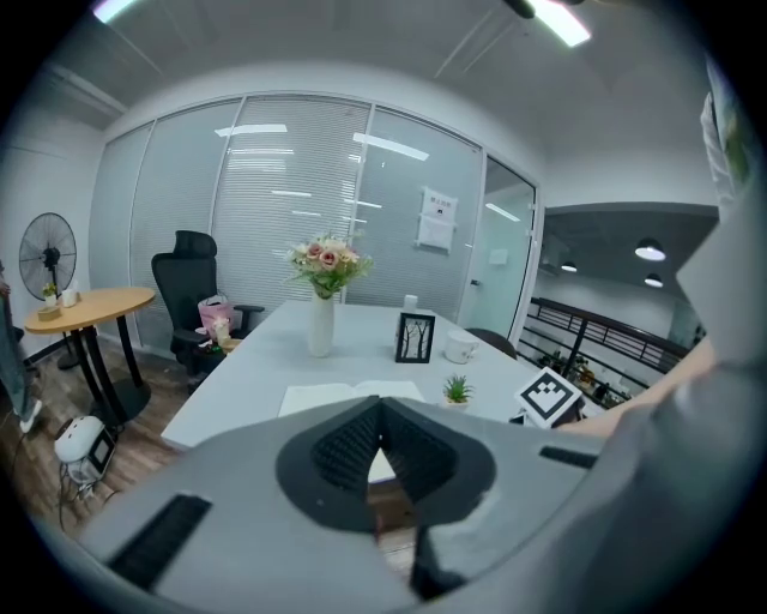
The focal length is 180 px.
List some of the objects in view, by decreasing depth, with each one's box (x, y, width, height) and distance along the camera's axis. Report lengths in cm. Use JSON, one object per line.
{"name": "black office chair", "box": [467, 329, 51, 31], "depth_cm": 118.4}
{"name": "white mug", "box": [445, 331, 34, 34], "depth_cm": 55.4}
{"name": "black picture frame", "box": [395, 312, 40, 51], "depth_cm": 55.0}
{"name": "white flower vase", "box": [308, 294, 26, 63], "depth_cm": 47.5}
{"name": "pink flower bouquet", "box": [288, 234, 85, 66], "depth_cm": 34.6}
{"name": "small green potted plant", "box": [443, 375, 30, 35], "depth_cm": 32.8}
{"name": "open white book", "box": [278, 380, 146, 102], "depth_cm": 31.7}

